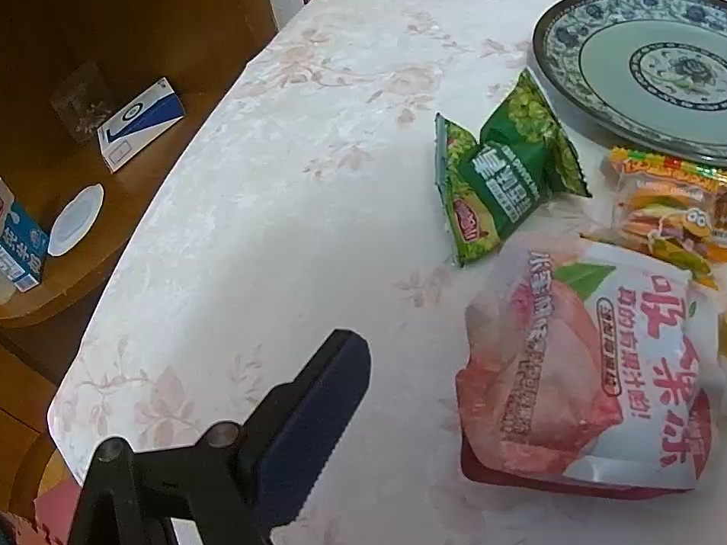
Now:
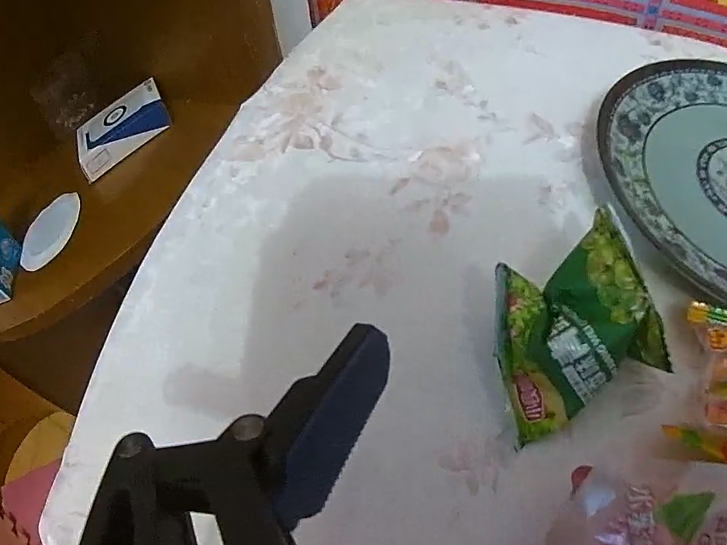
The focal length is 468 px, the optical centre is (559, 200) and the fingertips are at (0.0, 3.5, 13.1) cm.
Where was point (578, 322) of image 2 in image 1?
[499, 146]
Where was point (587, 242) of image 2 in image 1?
[511, 95]
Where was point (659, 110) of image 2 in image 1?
[597, 25]
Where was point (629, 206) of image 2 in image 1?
[561, 86]
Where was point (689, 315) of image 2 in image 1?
[611, 158]
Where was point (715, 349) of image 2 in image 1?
[629, 173]
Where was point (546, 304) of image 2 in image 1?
[477, 142]
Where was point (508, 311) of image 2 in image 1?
[446, 148]
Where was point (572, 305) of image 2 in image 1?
[498, 139]
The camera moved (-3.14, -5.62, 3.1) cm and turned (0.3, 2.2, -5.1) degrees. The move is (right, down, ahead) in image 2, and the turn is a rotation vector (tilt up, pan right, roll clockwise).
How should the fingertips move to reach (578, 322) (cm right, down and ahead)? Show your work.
In image 1: (499, 146)
Lens distortion: small
Corrected for the turn = (499, 146) rotated by (-0.3, -2.2, 5.1) degrees = (486, 142)
Parallax in y = 142 - 322 = -180 px
Pixels from centre = 142 - 200 = -58 px
Depth = (focal length * move down - pixels from centre * move ahead) / parallax = (468 * (-5.62) - (-58) * 3.1) / (-180) = (-2630.16 - (-179.8)) / (-180) = -2450.36 / (-180) = 13.6 cm
Right of the camera ~ 0.6 cm
Down from the camera ~ 3.7 cm
From the fingertips = (right, down, depth) - fingertips = (0.6, 3.7, 13.6) - (0.0, 3.5, 13.1) = (0.6, 0.2, 0.5) cm
Between the fingers? yes
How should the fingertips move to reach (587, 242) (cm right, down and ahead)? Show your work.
In image 1: (511, 95)
Lens distortion: small
Corrected for the turn = (511, 95) rotated by (-0.3, -2.2, 5.1) degrees = (502, 92)
Parallax in y = 92 - 242 = -150 px
Pixels from centre = 92 - 200 = -108 px
Depth = (focal length * move down - pixels from centre * move ahead) / parallax = (468 * (-5.62) - (-108) * 3.1) / (-150) = (-2630.16 - (-334.8)) / (-150) = -2295.36 / (-150) = 15.3 cm
Right of the camera = (x - centre x) * depth / focal length = (587 - 559) * 15.3 / 468 = 0.9 cm
Down from the camera = (y - centre y) * depth / focal length = (242 - 200) * 15.3 / 468 = 1.4 cm
From the fingertips = (right, down, depth) - fingertips = (0.9, 1.4, 15.3) - (0.0, 3.5, 13.1) = (0.9, -2.1, 2.2) cm
Between the fingers? no
